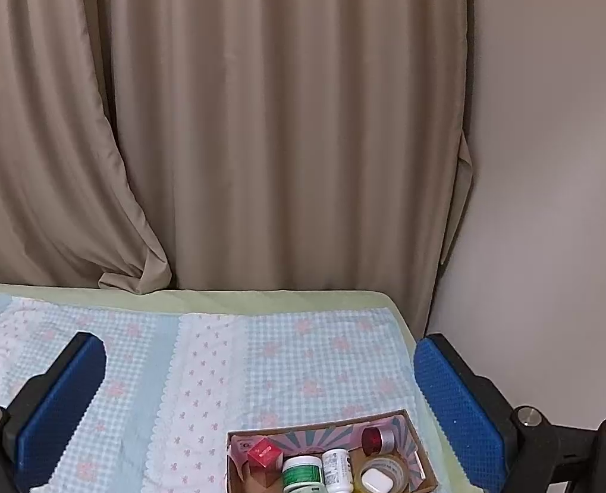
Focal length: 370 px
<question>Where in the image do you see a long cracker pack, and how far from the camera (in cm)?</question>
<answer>I don't see the long cracker pack anywhere in the frame.</answer>
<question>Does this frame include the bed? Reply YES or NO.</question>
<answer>YES.</answer>
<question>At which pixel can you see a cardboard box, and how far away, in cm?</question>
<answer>(427,478), 47.1 cm</answer>
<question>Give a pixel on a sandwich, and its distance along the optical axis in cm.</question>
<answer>This image doesn't seem to have a sandwich in it.</answer>
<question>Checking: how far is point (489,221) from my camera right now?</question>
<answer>Its depth is about 92.3 cm.</answer>
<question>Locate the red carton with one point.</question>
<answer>(263,456)</answer>
